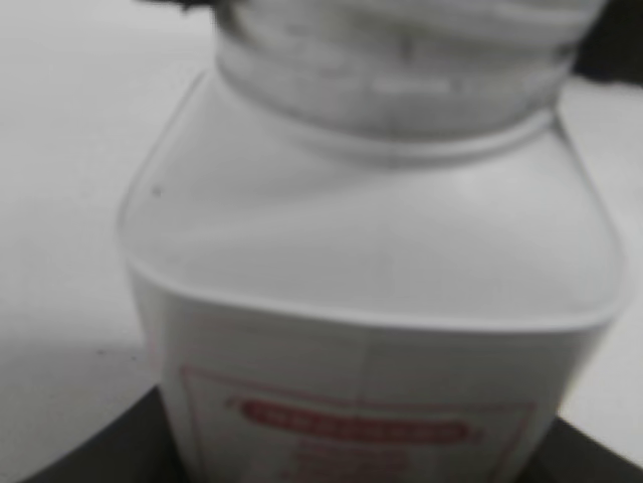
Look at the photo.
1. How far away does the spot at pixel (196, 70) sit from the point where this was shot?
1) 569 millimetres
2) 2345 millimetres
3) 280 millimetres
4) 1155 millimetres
3
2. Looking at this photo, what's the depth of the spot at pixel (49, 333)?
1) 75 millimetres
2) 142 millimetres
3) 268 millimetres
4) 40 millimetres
2
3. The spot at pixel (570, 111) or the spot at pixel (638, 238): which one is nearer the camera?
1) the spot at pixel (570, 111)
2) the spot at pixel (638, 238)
2
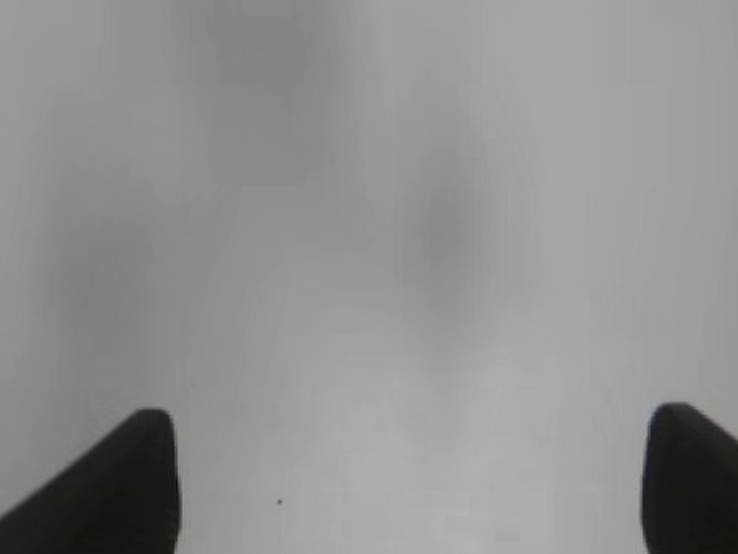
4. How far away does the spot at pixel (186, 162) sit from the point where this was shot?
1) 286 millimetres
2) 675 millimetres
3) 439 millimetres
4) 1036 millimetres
1
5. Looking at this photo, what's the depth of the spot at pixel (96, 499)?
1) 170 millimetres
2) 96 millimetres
2
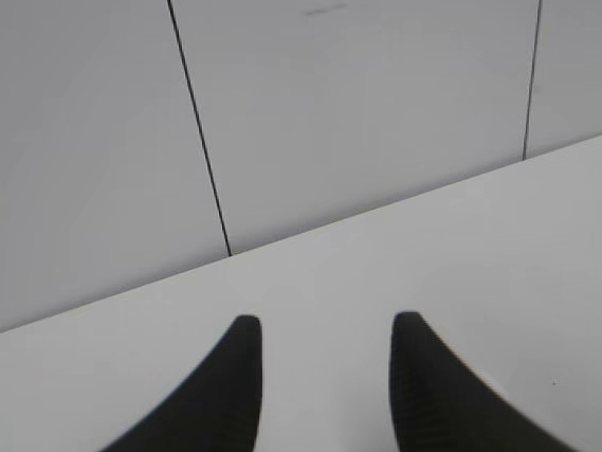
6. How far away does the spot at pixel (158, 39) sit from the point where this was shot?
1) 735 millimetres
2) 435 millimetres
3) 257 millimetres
2
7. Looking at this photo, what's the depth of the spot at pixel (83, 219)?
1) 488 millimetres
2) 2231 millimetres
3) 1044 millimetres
1
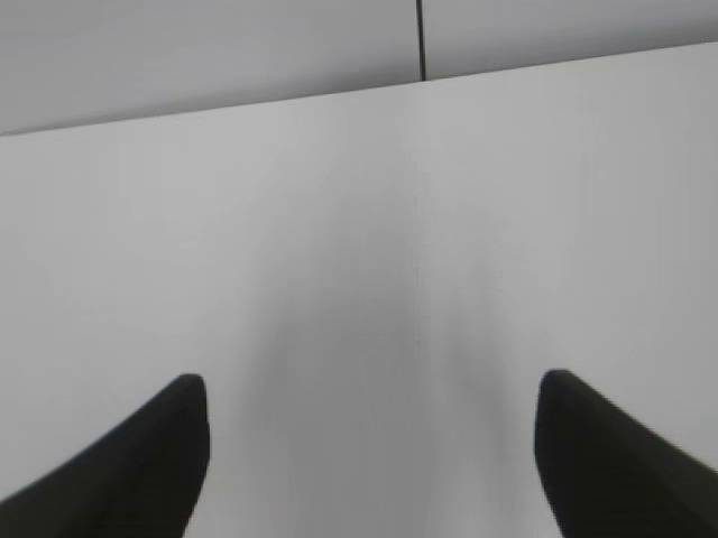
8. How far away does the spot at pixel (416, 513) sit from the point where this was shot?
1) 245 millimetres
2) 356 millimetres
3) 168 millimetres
1
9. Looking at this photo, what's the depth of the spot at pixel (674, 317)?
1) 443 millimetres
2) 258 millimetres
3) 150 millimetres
2
